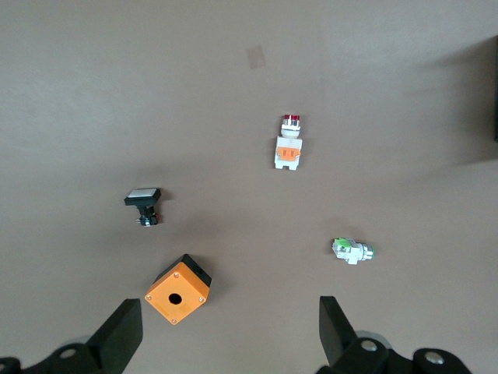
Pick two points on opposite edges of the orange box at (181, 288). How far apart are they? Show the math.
Physical size ≈ 9.7 cm
Opposite edges: (158, 311), (202, 269)
Size in pixels = √((202 − 158)² + (311 − 269)²) = 61 px
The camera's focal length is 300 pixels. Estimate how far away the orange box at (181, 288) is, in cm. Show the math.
Distance = focal length × physical size / size in pixels = 300 × 9.7 / 61 = 47.7 cm
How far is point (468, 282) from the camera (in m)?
0.54
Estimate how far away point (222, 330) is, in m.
0.58
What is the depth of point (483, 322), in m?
0.56
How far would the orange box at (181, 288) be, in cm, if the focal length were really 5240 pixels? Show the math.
Distance = focal length × physical size / size in pixels = 5240 × 9.7 / 61 = 833.2 cm
